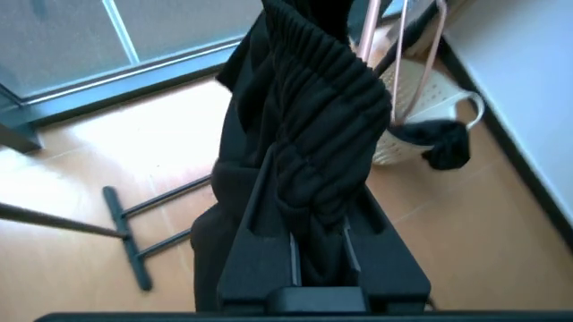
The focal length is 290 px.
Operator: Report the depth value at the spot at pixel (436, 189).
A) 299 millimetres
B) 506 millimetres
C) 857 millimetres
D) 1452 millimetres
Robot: D
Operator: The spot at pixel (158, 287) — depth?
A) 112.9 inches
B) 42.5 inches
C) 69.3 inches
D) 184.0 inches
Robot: B
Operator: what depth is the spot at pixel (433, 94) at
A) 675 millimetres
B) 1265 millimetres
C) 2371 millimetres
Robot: B
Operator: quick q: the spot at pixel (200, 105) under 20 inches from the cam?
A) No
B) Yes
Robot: A
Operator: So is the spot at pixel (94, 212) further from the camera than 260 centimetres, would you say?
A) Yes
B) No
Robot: B
